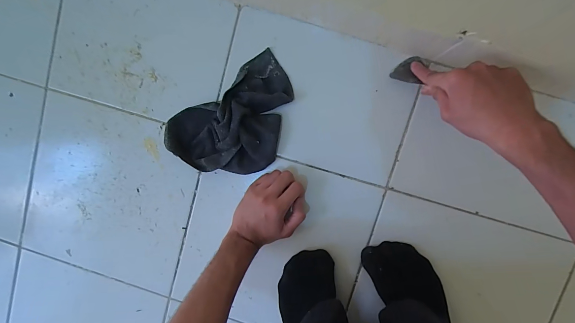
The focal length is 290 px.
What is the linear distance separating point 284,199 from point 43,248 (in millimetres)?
478

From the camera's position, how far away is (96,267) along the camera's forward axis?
0.53 meters

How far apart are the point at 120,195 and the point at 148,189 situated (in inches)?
2.08

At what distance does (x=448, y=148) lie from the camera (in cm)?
43.3

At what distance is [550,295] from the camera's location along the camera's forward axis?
1.448 ft

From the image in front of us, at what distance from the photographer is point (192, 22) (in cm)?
46.1

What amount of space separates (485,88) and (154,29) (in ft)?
1.56

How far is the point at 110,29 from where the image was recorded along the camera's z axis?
470 millimetres

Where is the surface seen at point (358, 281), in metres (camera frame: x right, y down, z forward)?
(0.117, 0.197, 0.475)

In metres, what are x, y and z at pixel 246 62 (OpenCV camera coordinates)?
(-0.063, -0.152, 0.446)

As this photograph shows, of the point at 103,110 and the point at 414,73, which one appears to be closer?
the point at 414,73

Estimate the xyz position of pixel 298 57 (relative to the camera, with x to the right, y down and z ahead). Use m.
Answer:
(0.018, -0.161, 0.447)

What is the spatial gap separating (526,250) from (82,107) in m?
0.74

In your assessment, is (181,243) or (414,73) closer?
(414,73)

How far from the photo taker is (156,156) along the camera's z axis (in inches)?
19.33

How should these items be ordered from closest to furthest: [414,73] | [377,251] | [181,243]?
[414,73]
[377,251]
[181,243]

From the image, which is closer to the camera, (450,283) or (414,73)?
(414,73)

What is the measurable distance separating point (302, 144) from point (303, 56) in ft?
0.45

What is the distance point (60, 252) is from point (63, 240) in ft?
0.07

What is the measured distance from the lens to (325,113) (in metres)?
0.46

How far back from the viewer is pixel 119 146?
1.625 ft

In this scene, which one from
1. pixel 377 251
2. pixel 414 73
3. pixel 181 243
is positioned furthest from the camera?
pixel 181 243

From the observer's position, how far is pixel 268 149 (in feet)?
1.50
